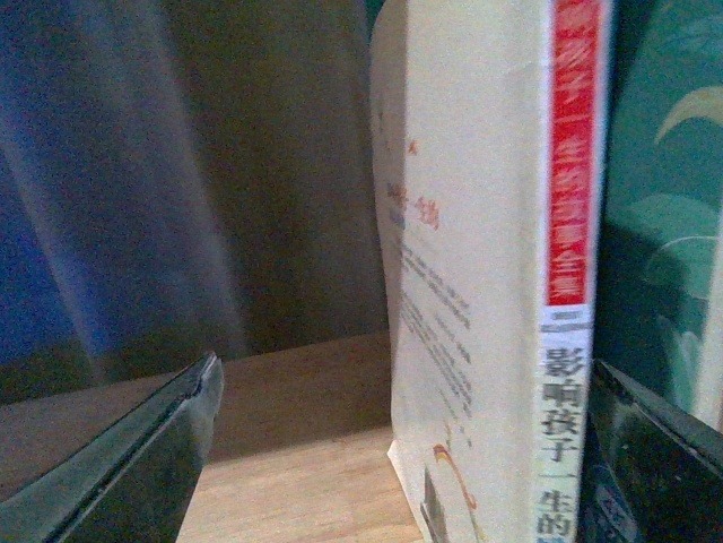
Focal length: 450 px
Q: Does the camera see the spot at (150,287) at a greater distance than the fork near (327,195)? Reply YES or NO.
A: can't see any fork
Q: Along the viewing direction, how far away is the spot at (104,67) (meters)?
A: 0.364
Q: Say the depth of the spot at (325,481). (in meters)
A: 0.250
